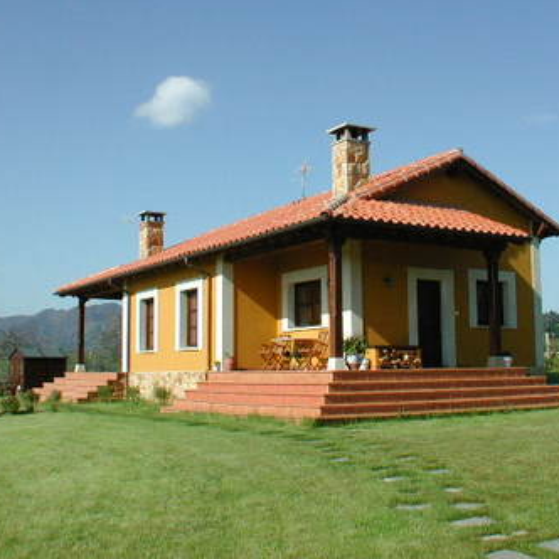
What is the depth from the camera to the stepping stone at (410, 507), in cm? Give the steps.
Edge pixels: (396, 508), (429, 506)
Physical size across the line of sight ~ 23.6 cm
Size in the image = sqrt((429 - 396)**2 + (508 - 506)**2) = 33 px
Focal length ~ 840 px
Depth = focal length * physical size / size in the image = 840 * 23.6 / 33 = 600.7 cm
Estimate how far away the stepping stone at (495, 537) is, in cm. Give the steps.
Edge pixels: (481, 539), (513, 534)
Physical size across the line of sight ~ 19.6 cm
Size in the image = sqrt((513 - 481)**2 + (539 - 534)**2) = 32 px
Depth = focal length * physical size / size in the image = 840 * 19.6 / 32 = 514.5 cm
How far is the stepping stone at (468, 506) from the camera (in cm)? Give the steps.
Edge pixels: (452, 505), (483, 506)
Physical size across the line of sight ~ 21.7 cm
Size in the image = sqrt((483 - 452)**2 + (506 - 505)**2) = 31 px
Depth = focal length * physical size / size in the image = 840 * 21.7 / 31 = 588.0 cm
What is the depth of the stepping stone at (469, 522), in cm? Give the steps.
Edge pixels: (450, 523), (494, 520)
Physical size across the line of sight ~ 27.9 cm
Size in the image = sqrt((494 - 450)**2 + (523 - 520)**2) = 44 px
Depth = focal length * physical size / size in the image = 840 * 27.9 / 44 = 532.6 cm
